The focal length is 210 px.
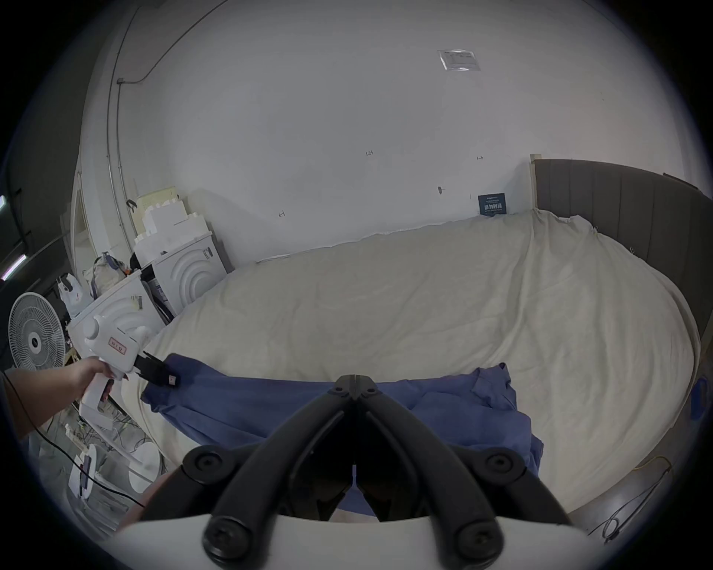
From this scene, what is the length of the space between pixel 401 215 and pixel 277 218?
0.80 metres

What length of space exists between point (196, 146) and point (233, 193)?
0.60 m

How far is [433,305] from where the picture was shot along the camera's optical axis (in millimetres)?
447

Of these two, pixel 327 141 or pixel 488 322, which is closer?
pixel 488 322

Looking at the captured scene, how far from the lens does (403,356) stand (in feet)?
1.15

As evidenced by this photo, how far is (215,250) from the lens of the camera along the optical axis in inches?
52.85

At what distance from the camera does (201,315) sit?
0.76 m

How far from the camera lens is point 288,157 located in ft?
3.58

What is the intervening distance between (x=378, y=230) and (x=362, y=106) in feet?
2.44

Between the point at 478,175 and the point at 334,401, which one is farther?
the point at 478,175

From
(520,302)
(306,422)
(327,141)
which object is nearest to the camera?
(306,422)

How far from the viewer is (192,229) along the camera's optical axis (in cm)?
118.2

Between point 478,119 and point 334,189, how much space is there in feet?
3.11

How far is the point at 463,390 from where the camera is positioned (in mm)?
227

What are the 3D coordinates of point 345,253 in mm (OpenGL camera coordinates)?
(-53, 147, -953)

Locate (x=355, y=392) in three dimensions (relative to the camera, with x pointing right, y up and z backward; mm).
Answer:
(0, -49, -88)

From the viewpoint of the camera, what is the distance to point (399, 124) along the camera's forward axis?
0.91m

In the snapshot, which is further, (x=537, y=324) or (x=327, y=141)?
(x=327, y=141)

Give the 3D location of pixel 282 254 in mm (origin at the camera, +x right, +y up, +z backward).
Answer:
(-521, 220, -1412)

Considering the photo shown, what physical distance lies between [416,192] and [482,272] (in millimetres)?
755

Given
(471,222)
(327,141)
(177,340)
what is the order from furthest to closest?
(327,141), (471,222), (177,340)

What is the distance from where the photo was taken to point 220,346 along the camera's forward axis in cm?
51.8

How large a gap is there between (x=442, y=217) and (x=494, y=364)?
102.6 cm
